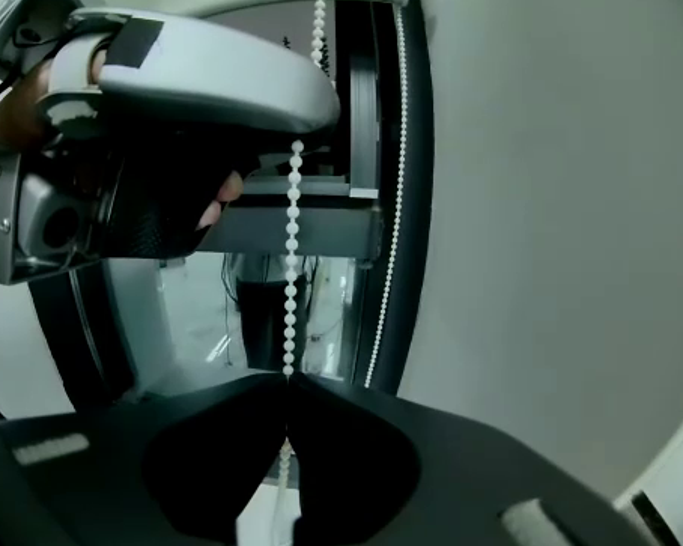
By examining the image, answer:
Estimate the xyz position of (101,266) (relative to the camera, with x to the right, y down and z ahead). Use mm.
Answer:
(-708, -15, 448)

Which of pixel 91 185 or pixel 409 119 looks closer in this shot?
pixel 91 185

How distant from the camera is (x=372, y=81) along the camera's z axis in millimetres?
222

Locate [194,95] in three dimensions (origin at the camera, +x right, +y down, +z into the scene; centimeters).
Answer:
(-4.5, -5.8, 5.2)

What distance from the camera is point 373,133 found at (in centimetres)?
23.8

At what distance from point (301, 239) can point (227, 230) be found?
9.9 cm

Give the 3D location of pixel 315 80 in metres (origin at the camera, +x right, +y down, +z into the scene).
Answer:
(-0.007, -0.071, 0.068)

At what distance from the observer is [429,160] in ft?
0.70

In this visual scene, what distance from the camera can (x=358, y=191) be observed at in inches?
9.97

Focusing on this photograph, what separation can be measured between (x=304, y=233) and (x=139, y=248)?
20.1cm

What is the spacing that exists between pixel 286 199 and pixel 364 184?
0.313 feet

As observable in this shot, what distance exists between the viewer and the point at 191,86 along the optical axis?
4.9 cm

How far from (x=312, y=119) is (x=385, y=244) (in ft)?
0.71

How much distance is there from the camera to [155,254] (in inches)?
3.75

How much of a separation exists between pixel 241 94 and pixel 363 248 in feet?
0.79

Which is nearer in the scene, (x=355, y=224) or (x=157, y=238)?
(x=157, y=238)

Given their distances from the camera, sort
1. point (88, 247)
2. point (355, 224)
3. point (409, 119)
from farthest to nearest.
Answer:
point (355, 224)
point (409, 119)
point (88, 247)

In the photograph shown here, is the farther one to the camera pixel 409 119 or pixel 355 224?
pixel 355 224

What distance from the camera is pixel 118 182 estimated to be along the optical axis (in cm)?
7.8

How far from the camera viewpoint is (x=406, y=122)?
7.99 inches

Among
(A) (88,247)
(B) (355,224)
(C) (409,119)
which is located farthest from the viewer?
(B) (355,224)

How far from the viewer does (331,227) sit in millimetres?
279

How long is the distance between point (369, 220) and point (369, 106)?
13.5 centimetres
